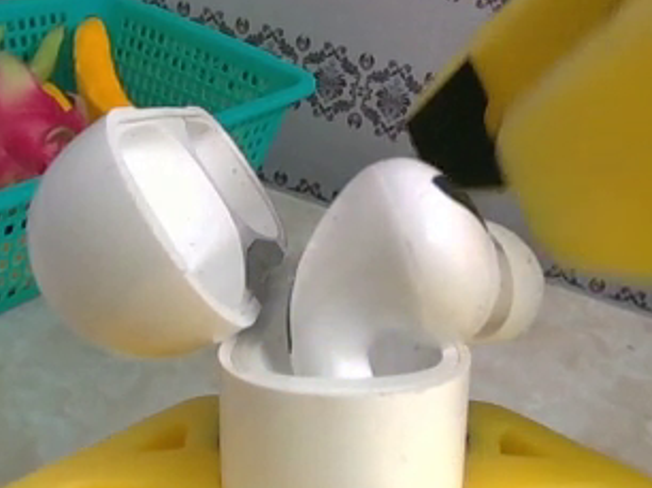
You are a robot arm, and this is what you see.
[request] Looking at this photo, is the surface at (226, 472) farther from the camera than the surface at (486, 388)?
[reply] No
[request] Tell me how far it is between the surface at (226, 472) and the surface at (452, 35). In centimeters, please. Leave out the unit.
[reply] 63.3
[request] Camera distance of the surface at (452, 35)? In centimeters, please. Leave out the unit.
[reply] 66.4
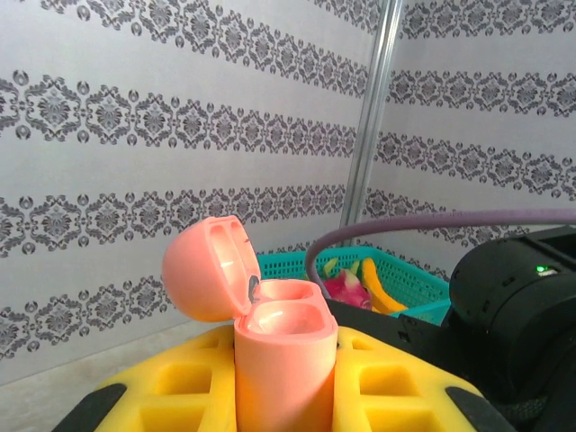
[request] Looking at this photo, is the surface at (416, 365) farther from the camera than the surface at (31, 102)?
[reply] No
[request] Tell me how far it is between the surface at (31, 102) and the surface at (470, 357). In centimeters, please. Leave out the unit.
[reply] 46.1
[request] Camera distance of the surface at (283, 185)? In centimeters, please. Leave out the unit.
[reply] 70.4
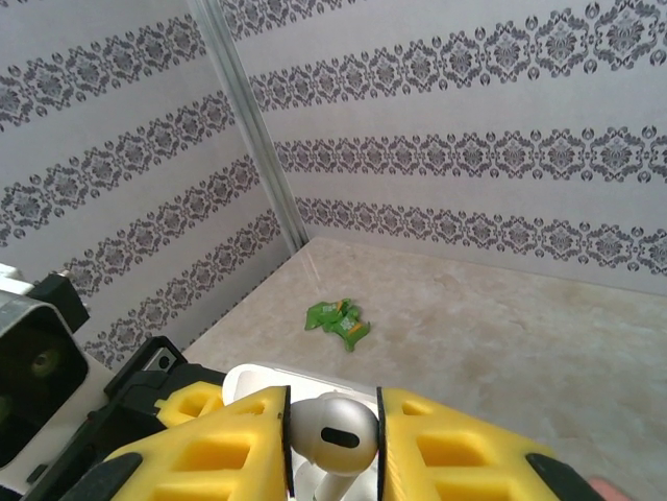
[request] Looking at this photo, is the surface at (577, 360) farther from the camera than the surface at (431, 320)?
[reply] No
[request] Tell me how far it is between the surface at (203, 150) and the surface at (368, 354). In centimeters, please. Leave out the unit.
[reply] 49.7
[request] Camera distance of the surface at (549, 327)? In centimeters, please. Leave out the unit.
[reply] 56.1
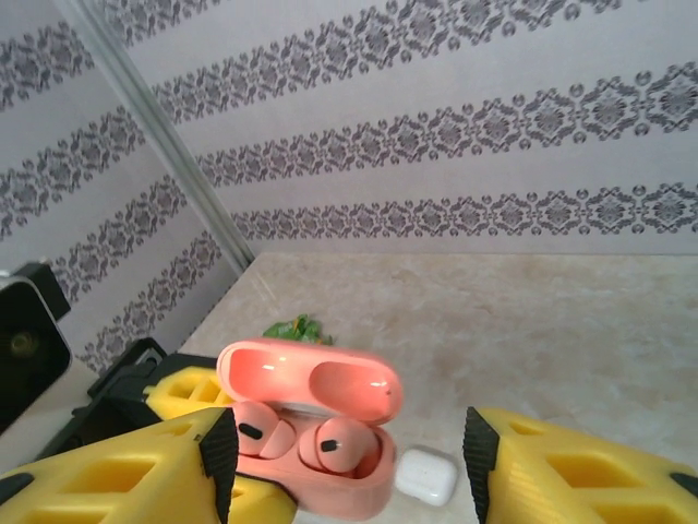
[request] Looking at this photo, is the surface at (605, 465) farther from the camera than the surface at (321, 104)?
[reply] No
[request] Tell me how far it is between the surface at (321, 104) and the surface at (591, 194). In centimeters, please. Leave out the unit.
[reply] 38.1
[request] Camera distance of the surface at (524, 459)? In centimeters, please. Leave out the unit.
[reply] 6.7
